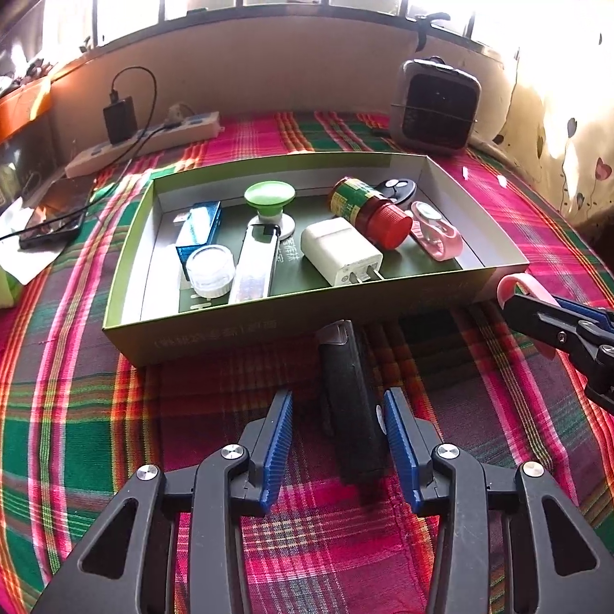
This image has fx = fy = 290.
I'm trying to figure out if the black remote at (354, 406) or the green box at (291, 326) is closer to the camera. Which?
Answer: black remote
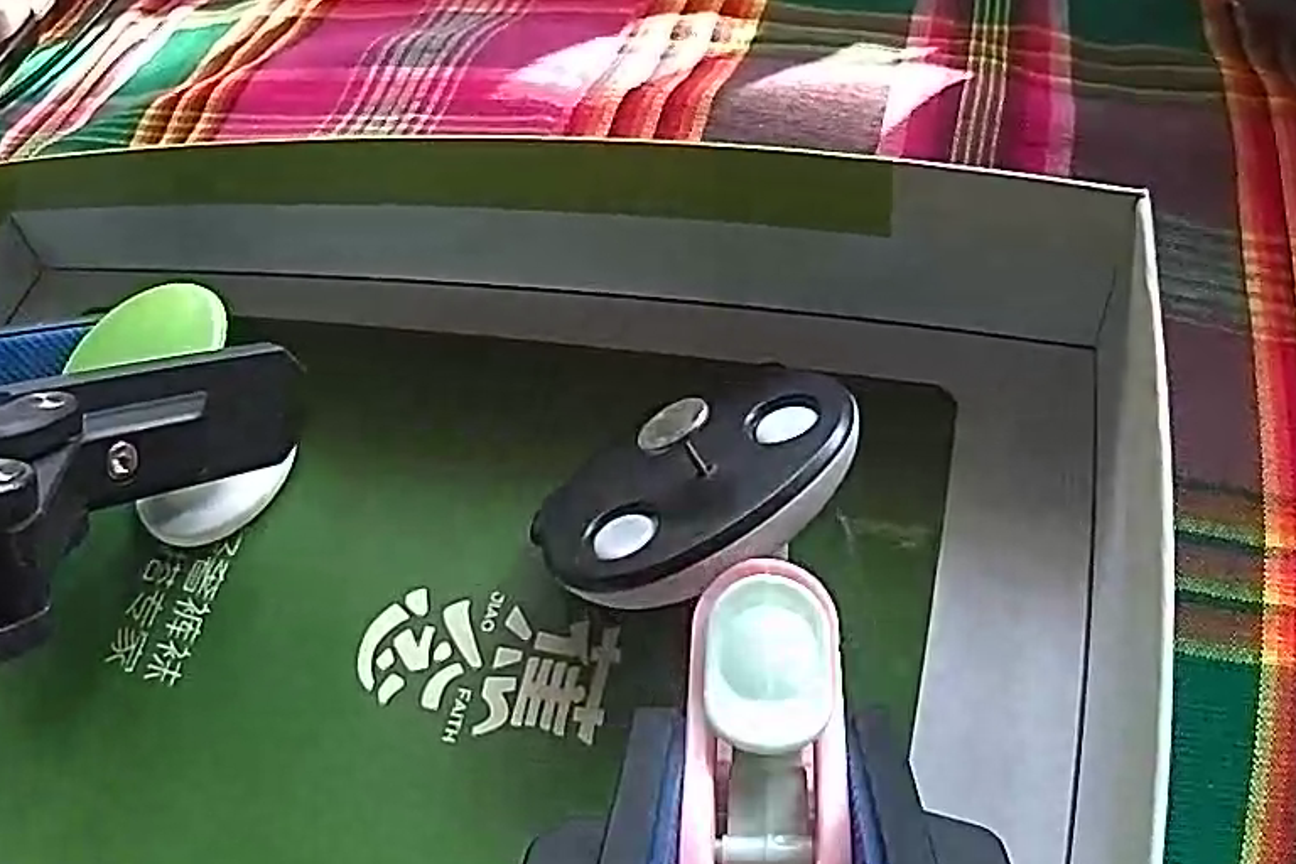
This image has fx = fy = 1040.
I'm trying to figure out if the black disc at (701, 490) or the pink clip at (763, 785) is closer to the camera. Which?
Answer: pink clip
